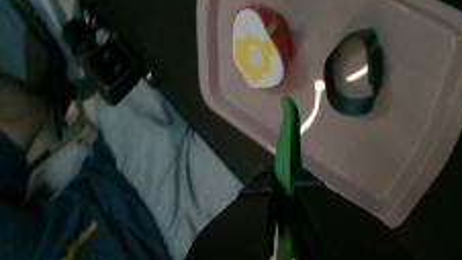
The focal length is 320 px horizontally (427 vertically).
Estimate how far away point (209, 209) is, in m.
0.61
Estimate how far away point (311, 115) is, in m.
0.29
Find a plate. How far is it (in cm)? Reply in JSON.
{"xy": [436, 56], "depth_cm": 21.6}
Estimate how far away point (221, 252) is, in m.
0.08
